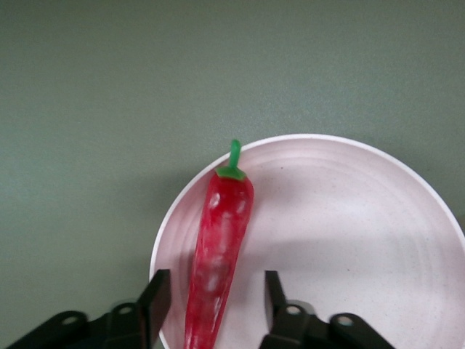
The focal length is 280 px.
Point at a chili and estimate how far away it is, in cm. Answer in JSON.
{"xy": [219, 248], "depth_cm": 17.7}
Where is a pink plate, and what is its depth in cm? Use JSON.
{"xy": [349, 219], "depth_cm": 18.5}
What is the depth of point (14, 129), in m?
0.220
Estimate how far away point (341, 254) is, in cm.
18.7
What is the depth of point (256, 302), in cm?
20.1
